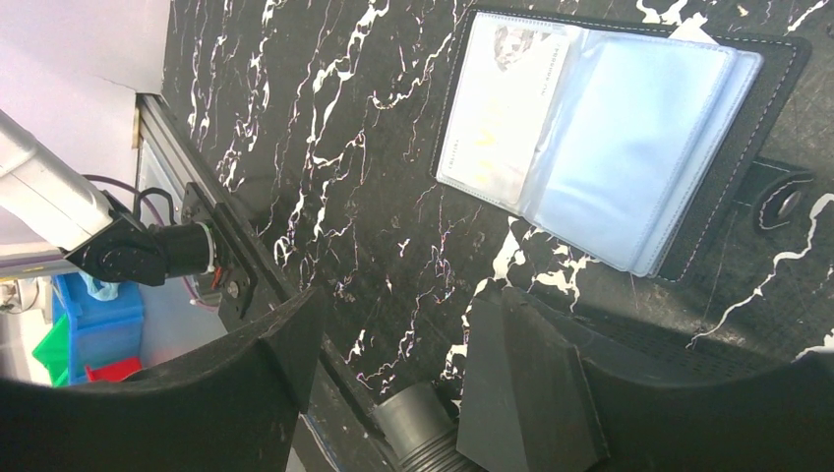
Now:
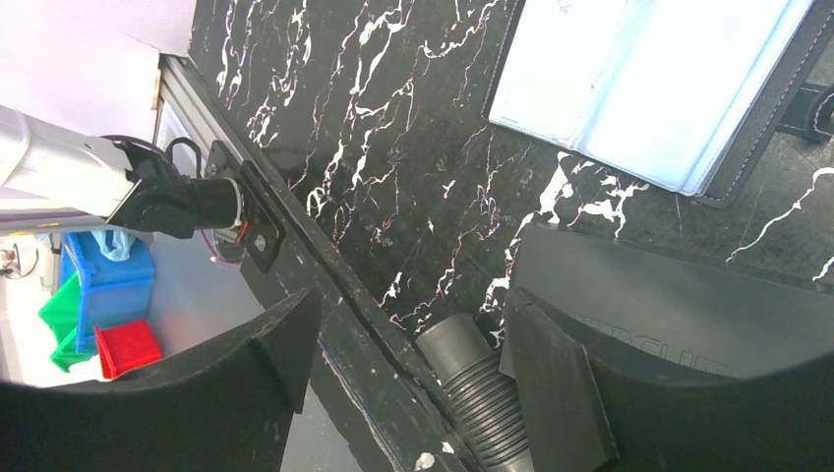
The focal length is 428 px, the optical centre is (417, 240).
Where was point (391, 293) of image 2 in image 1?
[356, 350]
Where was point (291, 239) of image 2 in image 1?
[263, 286]
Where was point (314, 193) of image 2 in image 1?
[280, 242]
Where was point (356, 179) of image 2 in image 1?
[317, 230]
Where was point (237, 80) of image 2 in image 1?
[205, 122]
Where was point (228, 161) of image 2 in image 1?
[202, 204]
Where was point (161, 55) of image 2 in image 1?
[138, 94]
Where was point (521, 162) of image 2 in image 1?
[472, 224]
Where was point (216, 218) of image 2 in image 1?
[188, 265]
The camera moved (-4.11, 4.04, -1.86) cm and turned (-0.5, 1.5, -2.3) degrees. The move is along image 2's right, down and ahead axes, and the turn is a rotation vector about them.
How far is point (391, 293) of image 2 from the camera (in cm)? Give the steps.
In image 1: (356, 350)
Lens distortion: small
With the camera's turn undone = (356, 350) rotated by (0.5, -1.5, 2.3) degrees = (340, 344)
Parallax in x = 340 − 391 = -51 px
Pixels from centre = 340 − 417 = -77 px
Depth = (focal length × move right − pixels from centre × move ahead) / parallax = (428 × (-4.11) − (-77) × (-1.86)) / (-51) = (-1759.08 − 143.22) / (-51) = -1902.3 / (-51) = 37.3 cm
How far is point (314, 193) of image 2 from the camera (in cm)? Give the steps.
In image 1: (280, 242)
Lens distortion: small
With the camera's turn undone = (280, 242) rotated by (0.5, -1.5, 2.3) degrees = (268, 232)
Parallax in x = 268 − 314 = -46 px
Pixels from centre = 268 − 417 = -149 px
Depth = (focal length × move right − pixels from centre × move ahead) / parallax = (428 × (-4.11) − (-149) × (-1.86)) / (-46) = (-1759.08 − 277.14) / (-46) = -2036.22 / (-46) = 44.3 cm
